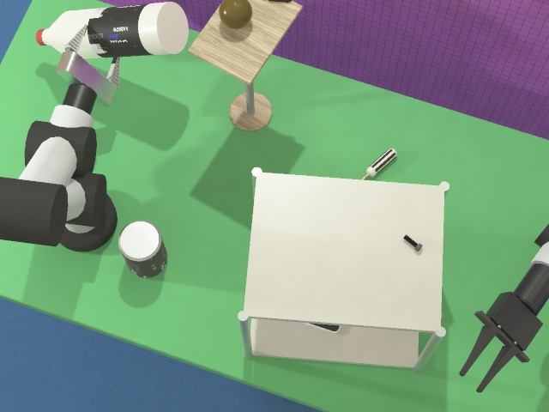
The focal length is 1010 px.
The can seen at (x=142, y=248) appears at a camera distance of 1.71m.
The bottle seen at (x=122, y=30) appears at a camera distance of 1.73m.
Point (x=154, y=275) appears at a camera distance of 1.81m.
The ball seen at (x=235, y=13) appears at a camera distance of 1.58m.
Point (x=453, y=375) appears at a camera distance of 1.75m.
Point (x=419, y=236) appears at a camera distance of 1.54m.
